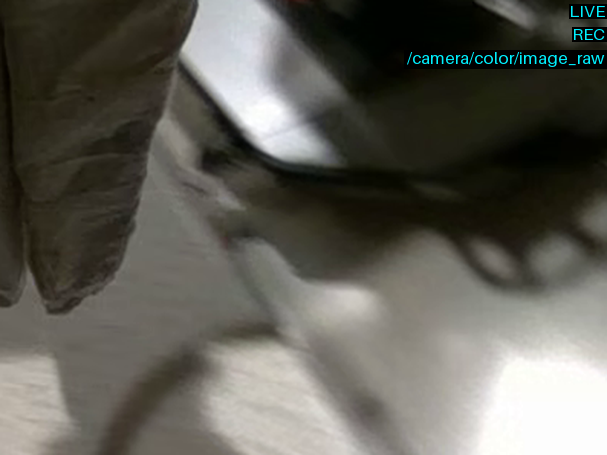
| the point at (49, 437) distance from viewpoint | 10.2 inches |
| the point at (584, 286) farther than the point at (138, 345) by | 33.9 inches |
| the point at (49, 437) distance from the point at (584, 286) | 36.8 inches |
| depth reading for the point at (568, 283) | 44.3 inches |
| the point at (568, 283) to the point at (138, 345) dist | 36.2 inches |
